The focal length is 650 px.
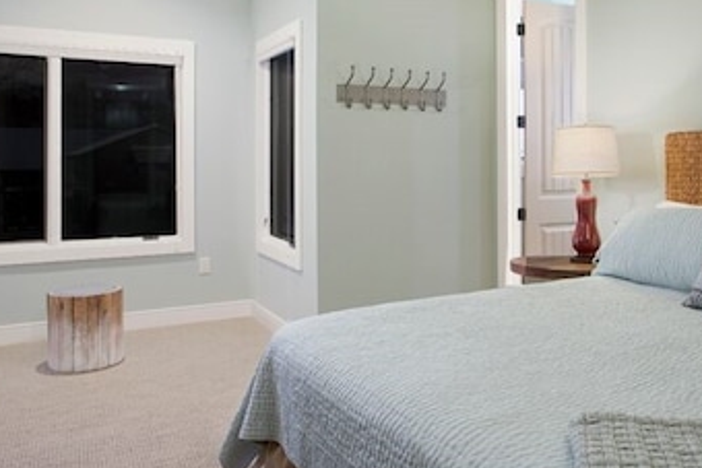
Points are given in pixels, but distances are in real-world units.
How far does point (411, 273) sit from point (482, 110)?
1173 millimetres

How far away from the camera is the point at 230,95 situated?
16.5 feet

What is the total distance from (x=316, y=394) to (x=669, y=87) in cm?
228

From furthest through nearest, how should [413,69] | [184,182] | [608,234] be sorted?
[184,182], [413,69], [608,234]

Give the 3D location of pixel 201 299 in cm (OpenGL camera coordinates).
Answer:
(-105, -46, -512)

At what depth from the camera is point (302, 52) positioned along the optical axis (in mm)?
3943

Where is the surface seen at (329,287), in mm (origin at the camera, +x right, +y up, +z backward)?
(-103, -298, -3917)

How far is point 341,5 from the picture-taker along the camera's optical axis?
149 inches

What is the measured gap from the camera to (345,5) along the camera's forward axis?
149 inches

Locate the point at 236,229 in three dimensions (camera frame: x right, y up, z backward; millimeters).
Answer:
(-825, 52, -5168)

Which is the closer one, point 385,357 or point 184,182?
point 385,357

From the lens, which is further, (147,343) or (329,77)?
(147,343)

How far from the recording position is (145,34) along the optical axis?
4752mm

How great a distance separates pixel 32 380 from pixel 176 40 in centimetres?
235

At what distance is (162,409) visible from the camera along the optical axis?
3435 mm

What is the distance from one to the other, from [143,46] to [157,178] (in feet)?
3.08

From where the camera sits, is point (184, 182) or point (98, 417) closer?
point (98, 417)

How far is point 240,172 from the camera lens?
5.14 metres

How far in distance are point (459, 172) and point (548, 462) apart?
3234mm

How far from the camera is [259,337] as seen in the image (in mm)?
4633

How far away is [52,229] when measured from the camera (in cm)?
477

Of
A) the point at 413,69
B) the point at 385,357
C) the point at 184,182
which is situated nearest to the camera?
the point at 385,357

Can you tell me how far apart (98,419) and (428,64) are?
258 centimetres
